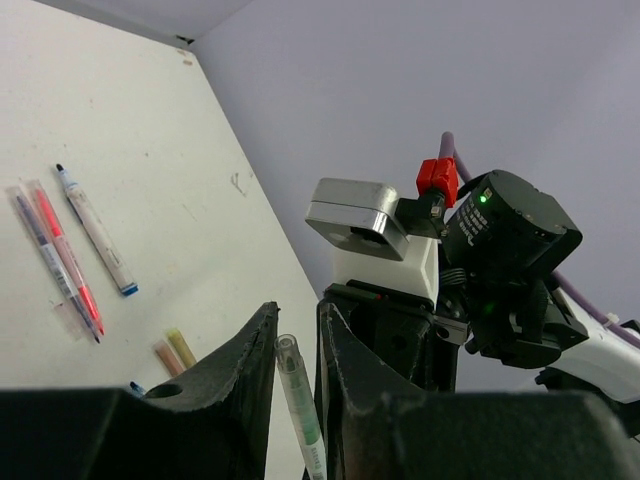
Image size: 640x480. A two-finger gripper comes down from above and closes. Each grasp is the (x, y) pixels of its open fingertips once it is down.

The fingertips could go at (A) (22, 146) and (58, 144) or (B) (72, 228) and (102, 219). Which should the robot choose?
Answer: B

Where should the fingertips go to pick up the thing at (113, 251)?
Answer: [[83, 252], [108, 226]]

